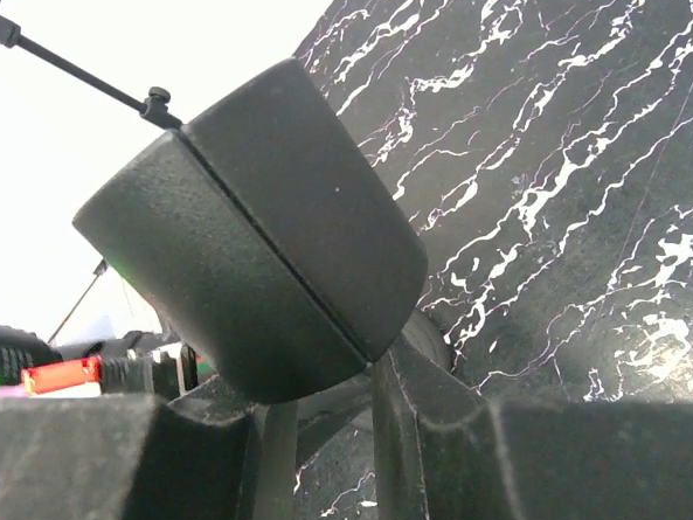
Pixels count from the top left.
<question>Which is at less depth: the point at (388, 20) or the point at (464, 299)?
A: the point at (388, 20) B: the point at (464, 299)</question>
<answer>B: the point at (464, 299)</answer>
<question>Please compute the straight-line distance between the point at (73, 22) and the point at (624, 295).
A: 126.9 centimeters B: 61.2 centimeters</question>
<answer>B: 61.2 centimeters</answer>
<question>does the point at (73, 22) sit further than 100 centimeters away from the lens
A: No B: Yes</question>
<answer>A: No</answer>
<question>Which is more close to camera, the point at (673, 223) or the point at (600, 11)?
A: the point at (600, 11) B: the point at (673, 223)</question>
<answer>B: the point at (673, 223)</answer>
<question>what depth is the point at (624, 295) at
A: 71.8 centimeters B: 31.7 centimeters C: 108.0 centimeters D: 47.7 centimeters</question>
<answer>B: 31.7 centimeters</answer>
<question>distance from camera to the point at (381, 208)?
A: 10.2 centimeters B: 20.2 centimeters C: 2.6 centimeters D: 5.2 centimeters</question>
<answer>A: 10.2 centimeters</answer>
